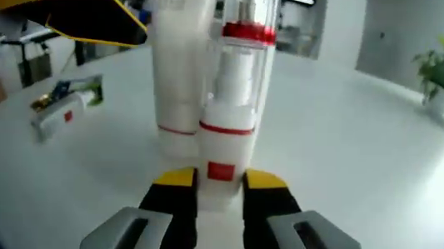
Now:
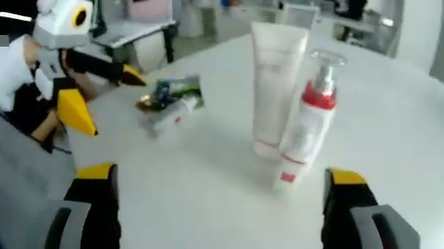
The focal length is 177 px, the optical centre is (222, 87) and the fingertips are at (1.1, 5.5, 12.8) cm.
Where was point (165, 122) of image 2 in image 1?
[54, 117]
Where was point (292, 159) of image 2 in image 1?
[219, 128]
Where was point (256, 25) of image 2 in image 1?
out of view
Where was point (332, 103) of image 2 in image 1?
[269, 33]
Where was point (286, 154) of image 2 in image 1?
[206, 121]
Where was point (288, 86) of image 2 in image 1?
[199, 26]
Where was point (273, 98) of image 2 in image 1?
[178, 44]
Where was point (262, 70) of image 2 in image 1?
[163, 9]
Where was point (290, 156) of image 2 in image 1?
[214, 123]
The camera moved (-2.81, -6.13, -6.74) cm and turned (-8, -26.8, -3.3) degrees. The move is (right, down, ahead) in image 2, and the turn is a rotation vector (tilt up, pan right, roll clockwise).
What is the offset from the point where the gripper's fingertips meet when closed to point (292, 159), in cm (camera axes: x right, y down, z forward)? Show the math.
In image 1: (219, 128)
Lens distortion: too large to triangulate
Estimated depth ~ 14.6 cm
Right of the camera ~ 6.5 cm
Down from the camera ~ 6.7 cm
Offset = (right, down, depth) - fingertips = (6.5, 6.7, 14.6) - (1.1, 5.5, 12.8) = (5.4, 1.2, 1.8) cm
Between the fingers? no
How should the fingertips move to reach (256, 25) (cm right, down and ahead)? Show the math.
In image 1: out of view, so can't triangulate
Estimated depth ~ 17.6 cm
Right of the camera ~ 3.5 cm
Down from the camera ~ -6.5 cm
Offset = (right, down, depth) - fingertips = (3.5, -6.5, 17.6) - (1.1, 5.5, 12.8) = (2.4, -12.0, 4.8) cm
Between the fingers? no
